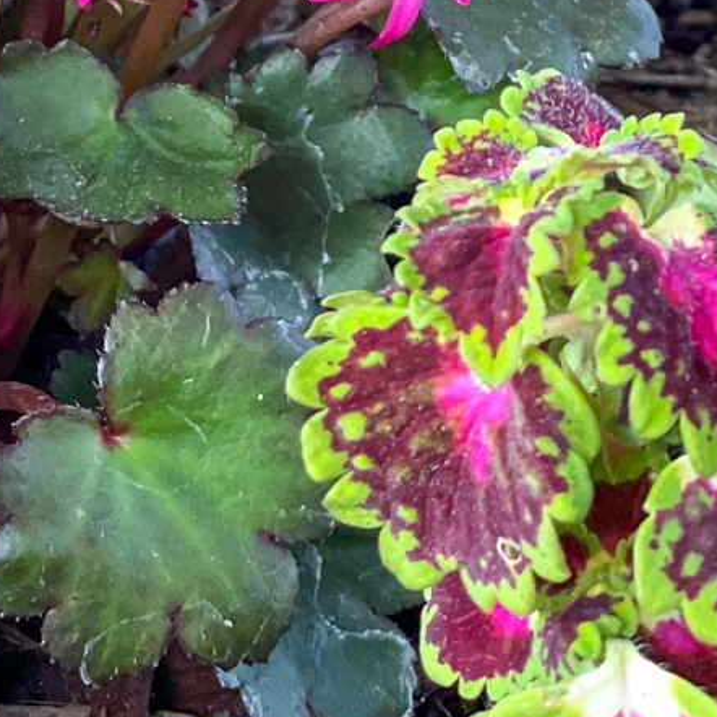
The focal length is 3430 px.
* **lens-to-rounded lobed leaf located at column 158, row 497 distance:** 589 mm
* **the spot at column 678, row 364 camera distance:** 479 mm
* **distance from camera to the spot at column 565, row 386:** 485 mm
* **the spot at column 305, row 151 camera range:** 637 mm
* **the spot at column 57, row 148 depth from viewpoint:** 588 mm
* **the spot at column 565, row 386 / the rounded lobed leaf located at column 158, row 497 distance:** 123 mm
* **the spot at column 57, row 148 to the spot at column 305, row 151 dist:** 67 mm
